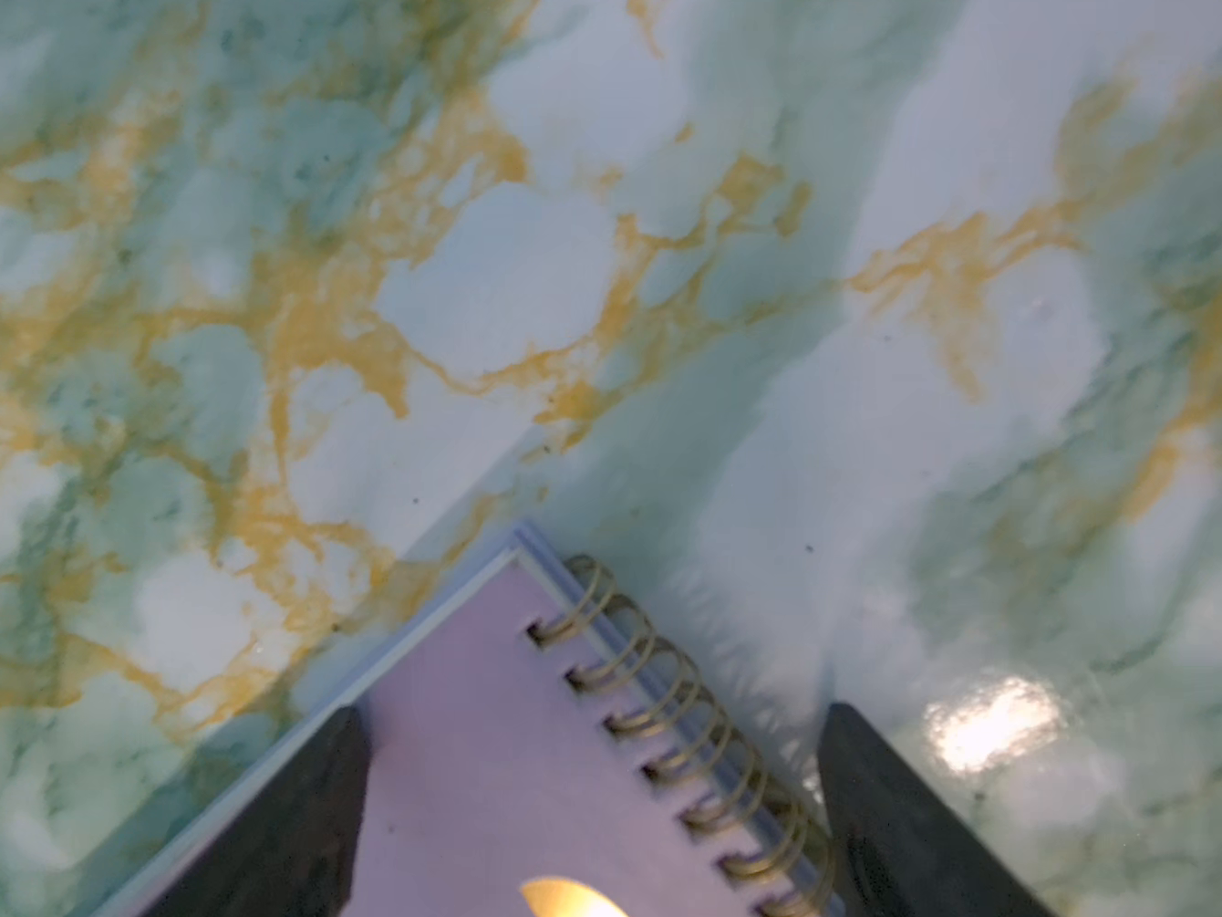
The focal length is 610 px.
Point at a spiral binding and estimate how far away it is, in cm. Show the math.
Location: (690, 762)
Edge pixels: (645, 776), (725, 710)
Span in pixels = sqrt((725 - 645)**2 + (776 - 710)**2) = 104 px
Actual span ~ 1.6 cm
Depth = focal length * actual span / span in pixels = 610 * 1.6 / 104 = 9.4 cm
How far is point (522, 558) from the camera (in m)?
0.099
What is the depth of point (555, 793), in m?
0.101
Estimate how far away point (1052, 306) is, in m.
0.082
